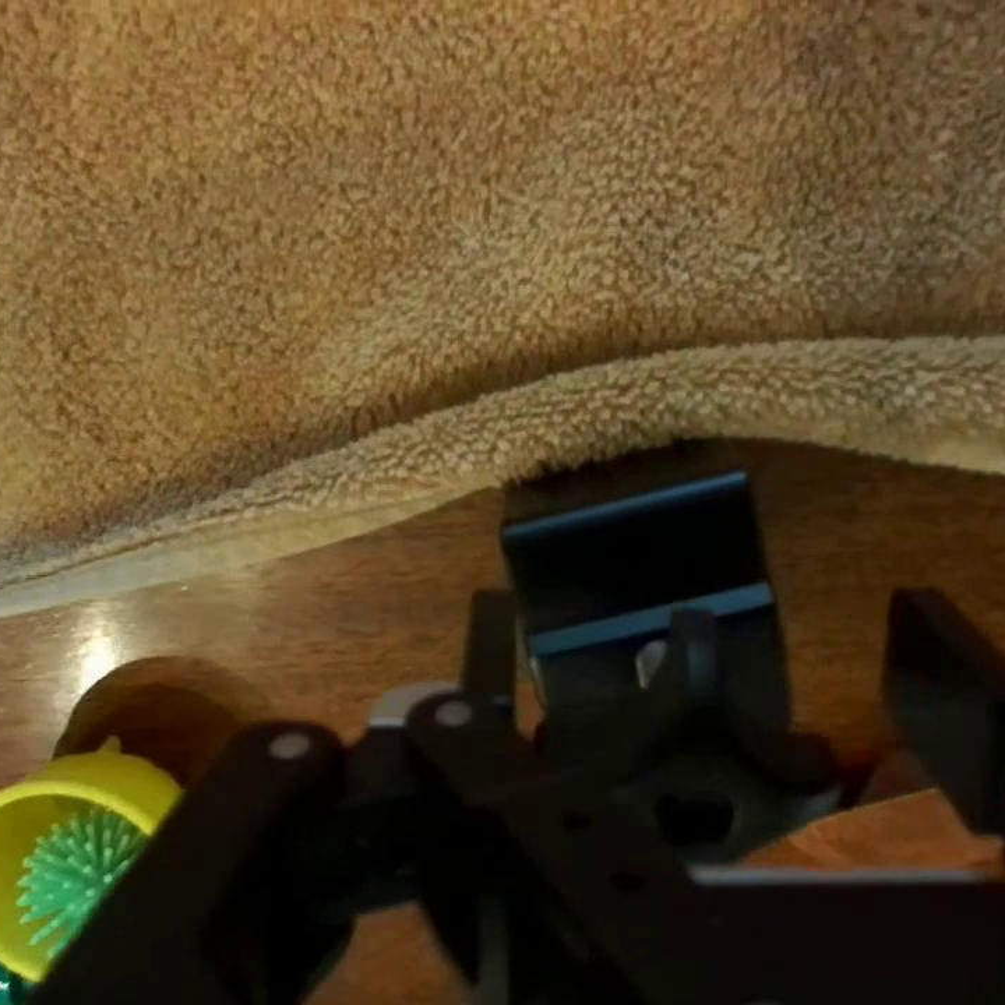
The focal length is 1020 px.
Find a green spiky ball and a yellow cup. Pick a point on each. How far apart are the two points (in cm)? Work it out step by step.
Green spiky ball: at (78, 860), depth ≈ 24.7 cm
Yellow cup: at (109, 779), depth ≈ 24.5 cm
Gap across the image ≈ 2.2 cm
Depth gap = 24.7 - 24.5 = 0.2 cm
Distance = sqrt(gap across the image^2 + depth gap^2) = sqrt(2.2^2 + 0.2^2) = 2.2 cm
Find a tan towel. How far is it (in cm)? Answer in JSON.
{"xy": [129, 284], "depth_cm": 22.6}
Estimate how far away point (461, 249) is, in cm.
22.3
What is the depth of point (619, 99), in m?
0.213
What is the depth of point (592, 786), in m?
0.100
